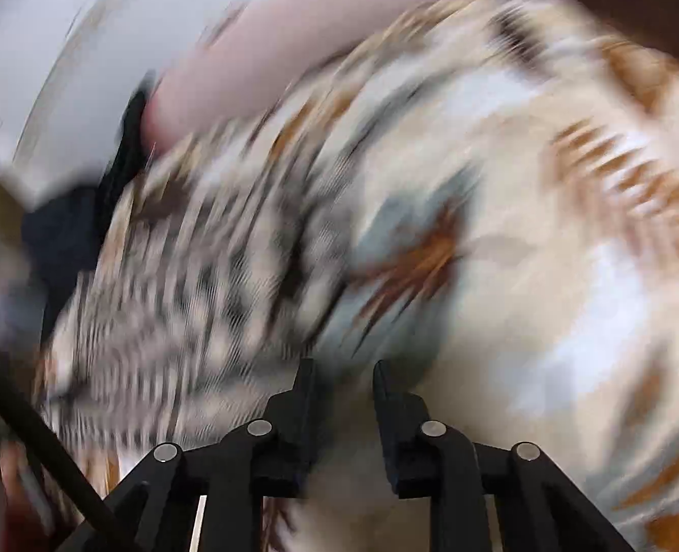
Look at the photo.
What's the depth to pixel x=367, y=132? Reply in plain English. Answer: The depth is 29.1 cm.
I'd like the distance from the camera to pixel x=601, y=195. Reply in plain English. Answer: Roughly 13.4 cm from the viewpoint.
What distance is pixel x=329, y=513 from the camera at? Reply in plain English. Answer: Roughly 12.1 cm.
